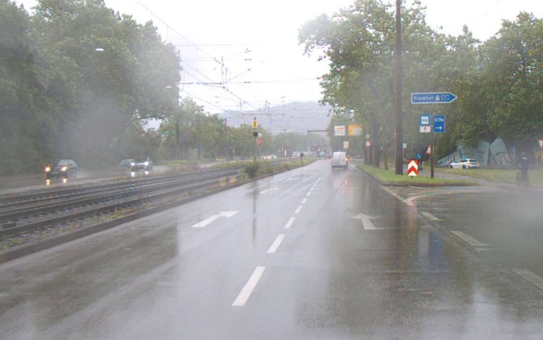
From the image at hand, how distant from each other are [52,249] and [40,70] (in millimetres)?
60984

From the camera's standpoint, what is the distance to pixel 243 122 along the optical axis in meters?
51.6

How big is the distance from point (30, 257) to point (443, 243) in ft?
113

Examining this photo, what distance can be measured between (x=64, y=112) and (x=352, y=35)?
34986 mm

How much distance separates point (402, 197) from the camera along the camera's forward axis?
4109 centimetres

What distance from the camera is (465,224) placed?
43.6m

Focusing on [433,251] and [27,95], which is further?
[27,95]

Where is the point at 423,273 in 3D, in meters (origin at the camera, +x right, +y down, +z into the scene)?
(8.32, 5.36, 44.24)

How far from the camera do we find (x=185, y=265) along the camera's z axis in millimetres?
11491

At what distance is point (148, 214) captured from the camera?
20.5 m

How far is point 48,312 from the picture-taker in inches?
320

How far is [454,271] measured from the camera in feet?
144

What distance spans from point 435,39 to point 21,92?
33626 mm

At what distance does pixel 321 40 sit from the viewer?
60453 mm

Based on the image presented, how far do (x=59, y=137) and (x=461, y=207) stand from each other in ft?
159

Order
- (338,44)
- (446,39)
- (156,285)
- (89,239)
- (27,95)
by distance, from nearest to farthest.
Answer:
(156,285) → (89,239) → (446,39) → (338,44) → (27,95)

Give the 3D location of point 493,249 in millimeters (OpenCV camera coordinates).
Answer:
(11940, 4119, 43371)

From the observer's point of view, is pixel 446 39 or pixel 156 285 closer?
pixel 156 285

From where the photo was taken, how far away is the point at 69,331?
7.21 m

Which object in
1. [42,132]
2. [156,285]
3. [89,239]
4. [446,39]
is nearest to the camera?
[156,285]

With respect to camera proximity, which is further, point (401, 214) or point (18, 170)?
point (18, 170)

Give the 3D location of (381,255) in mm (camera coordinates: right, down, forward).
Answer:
(5999, 4447, 44439)

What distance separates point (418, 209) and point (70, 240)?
28.8 metres
